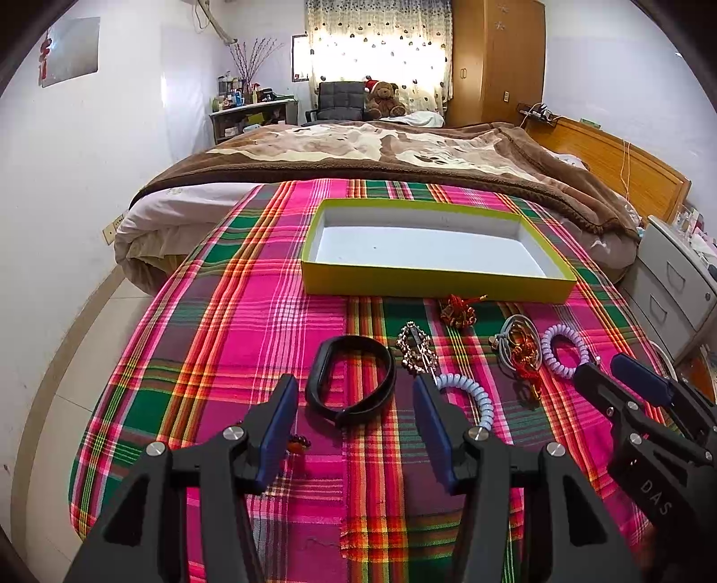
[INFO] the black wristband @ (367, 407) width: 5.2 centimeters
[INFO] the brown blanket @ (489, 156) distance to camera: 110.7 centimeters
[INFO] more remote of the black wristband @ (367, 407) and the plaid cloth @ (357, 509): the black wristband
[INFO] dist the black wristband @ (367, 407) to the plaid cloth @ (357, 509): 6.1 centimeters
